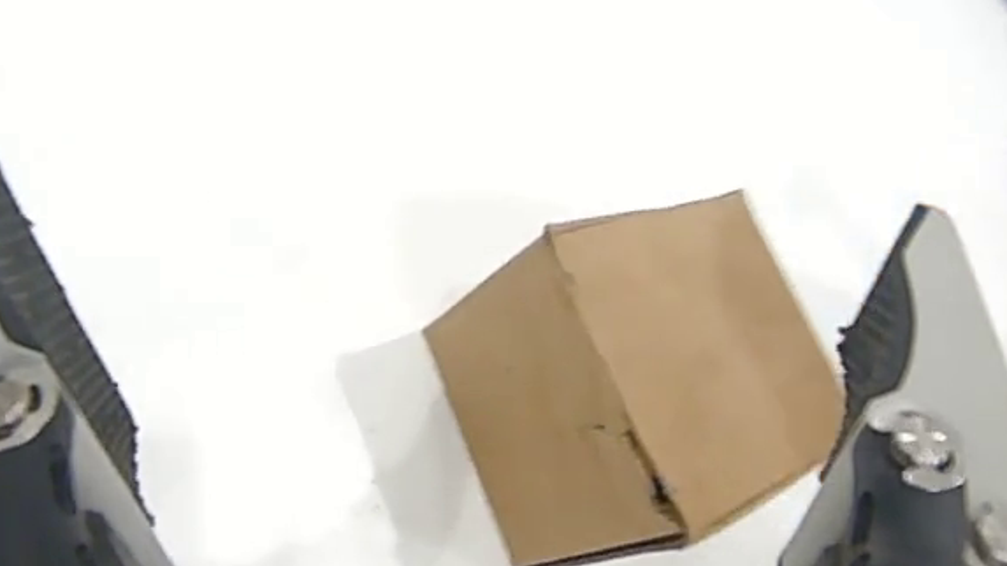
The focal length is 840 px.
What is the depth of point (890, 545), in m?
0.074
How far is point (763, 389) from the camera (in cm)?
23.1
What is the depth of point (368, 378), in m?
0.262
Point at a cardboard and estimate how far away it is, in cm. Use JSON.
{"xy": [633, 377], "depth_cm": 21.4}
